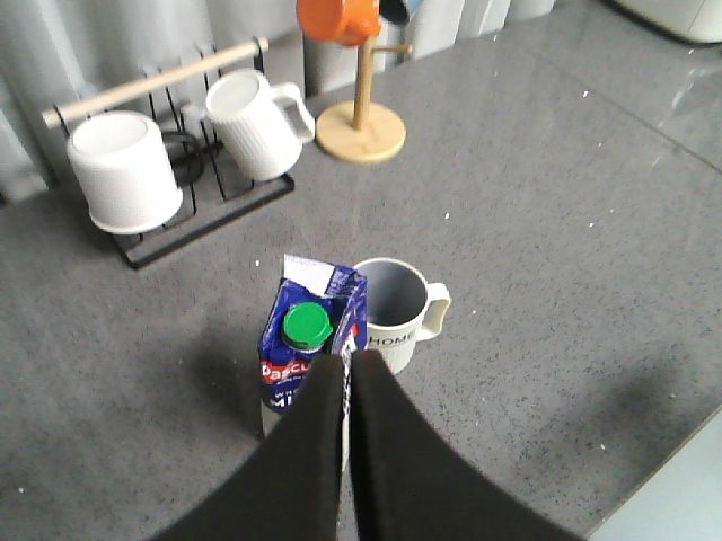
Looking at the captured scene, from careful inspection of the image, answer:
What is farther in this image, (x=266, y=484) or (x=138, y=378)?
(x=138, y=378)

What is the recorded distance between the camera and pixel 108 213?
21.84 inches

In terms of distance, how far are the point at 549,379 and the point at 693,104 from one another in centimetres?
58.5

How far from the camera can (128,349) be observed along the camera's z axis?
0.576 m

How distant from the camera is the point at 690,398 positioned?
21.42 inches

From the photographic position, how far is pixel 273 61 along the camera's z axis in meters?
0.764

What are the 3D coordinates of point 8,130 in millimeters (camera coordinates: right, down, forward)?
(-401, -131, 634)

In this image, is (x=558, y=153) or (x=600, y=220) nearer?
(x=600, y=220)

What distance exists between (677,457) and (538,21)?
0.785 meters

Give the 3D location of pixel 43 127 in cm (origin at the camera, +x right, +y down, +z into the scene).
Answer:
(-37.6, -13.9, 66.0)

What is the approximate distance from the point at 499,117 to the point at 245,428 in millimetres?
579

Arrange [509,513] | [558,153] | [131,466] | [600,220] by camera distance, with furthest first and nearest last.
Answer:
[558,153]
[600,220]
[131,466]
[509,513]

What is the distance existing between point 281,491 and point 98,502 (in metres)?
0.501

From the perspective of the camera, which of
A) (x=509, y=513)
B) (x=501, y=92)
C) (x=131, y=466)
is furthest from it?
(x=501, y=92)

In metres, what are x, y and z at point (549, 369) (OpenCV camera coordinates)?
(0.193, 0.127, 0.568)

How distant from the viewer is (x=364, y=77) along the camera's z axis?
72.0 centimetres

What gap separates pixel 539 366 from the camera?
571 mm

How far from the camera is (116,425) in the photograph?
1.717 ft

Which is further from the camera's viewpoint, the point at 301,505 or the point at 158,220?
the point at 158,220

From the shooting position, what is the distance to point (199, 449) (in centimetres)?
51.2

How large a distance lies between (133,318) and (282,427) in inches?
22.53

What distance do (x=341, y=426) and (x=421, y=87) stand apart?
851mm

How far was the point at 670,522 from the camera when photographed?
1.572 feet
